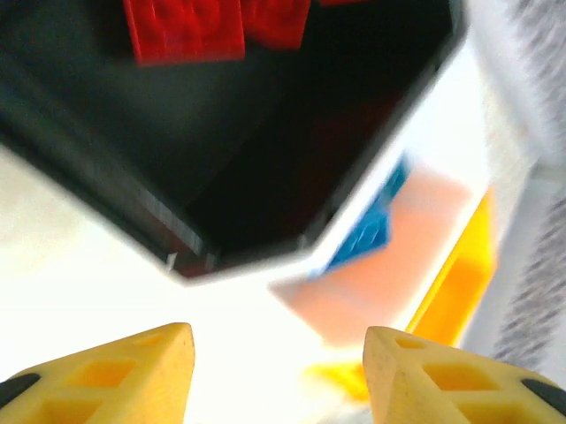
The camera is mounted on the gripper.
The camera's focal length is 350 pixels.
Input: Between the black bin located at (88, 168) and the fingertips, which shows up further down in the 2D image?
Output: the fingertips
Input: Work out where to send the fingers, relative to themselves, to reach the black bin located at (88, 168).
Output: left 6.1 centimetres, then up 3.7 centimetres, then forward 3.6 centimetres
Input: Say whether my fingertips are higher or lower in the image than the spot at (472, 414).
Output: higher
